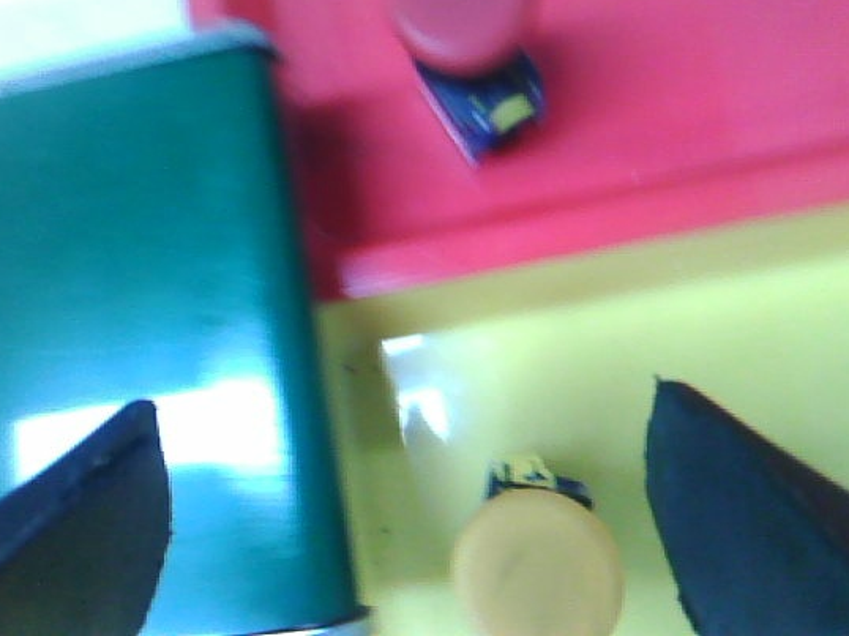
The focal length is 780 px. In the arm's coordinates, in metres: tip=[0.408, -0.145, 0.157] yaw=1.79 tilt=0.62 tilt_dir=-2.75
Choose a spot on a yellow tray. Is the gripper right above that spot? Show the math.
Yellow tray: pixel (780, 313)
Going straight down, the gripper lands at: (470, 446)
Gap right in the image ~ 0.099 m
Gap up in the image ~ 0.038 m
Image right, in the arm's axes = (cos(yaw), sin(yaw)) = (cos(1.79), sin(1.79)) = (-0.217, 0.976)
Image up, in the arm's axes = (-sin(yaw), cos(yaw)) = (-0.976, -0.217)
Move = gap right * image right + gap up * image up = 0.099 * (-0.217, 0.976) + 0.038 * (-0.976, -0.217) = (-0.059, 0.088) m
New position = tip + move = (0.408, -0.145) + (-0.059, 0.088) = (0.349, -0.057) m
Distance to move = sqrt((-0.059)**2 + 0.088**2) = 0.106 m
Lined up (within 0.02 m)? 0.106 >= 0.02, so no
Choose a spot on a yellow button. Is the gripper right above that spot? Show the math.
Yellow button: pixel (535, 557)
Going straight down, the gripper lands at: (470, 446)
Gap right in the image ~ 0.017 m
Gap up in the image ~ -0.023 m
Image right, in the arm's axes = (cos(yaw), sin(yaw)) = (cos(1.79), sin(1.79)) = (-0.217, 0.976)
Image up, in the arm's axes = (-sin(yaw), cos(yaw)) = (-0.976, -0.217)
Move = gap right * image right + gap up * image up = 0.017 * (-0.217, 0.976) + (-0.023) * (-0.976, -0.217) = (0.019, 0.022) m
New position = tip + move = (0.408, -0.145) + (0.019, 0.022) = (0.427, -0.123) m
Distance to move = sqrt(0.019**2 + 0.022**2) = 0.029 m
Lined up (within 0.02 m)? 0.029 >= 0.02, so no
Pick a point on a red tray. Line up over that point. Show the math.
Red tray: pixel (717, 44)
Going straight down, the gripper lands at: (470, 446)
Gap right in the image ~ 0.088 m
Gap up in the image ~ 0.128 m
Image right, in the arm's axes = (cos(yaw), sin(yaw)) = (cos(1.79), sin(1.79)) = (-0.217, 0.976)
Image up, in the arm's axes = (-sin(yaw), cos(yaw)) = (-0.976, -0.217)
Move = gap right * image right + gap up * image up = 0.088 * (-0.217, 0.976) + 0.128 * (-0.976, -0.217) = (-0.144, 0.058) m
New position = tip + move = (0.408, -0.145) + (-0.144, 0.058) = (0.264, -0.087) m
Distance to move = sqrt((-0.144)**2 + 0.058**2) = 0.155 m
Already lined up (within 0.02 m)? 0.155 >= 0.02, so no
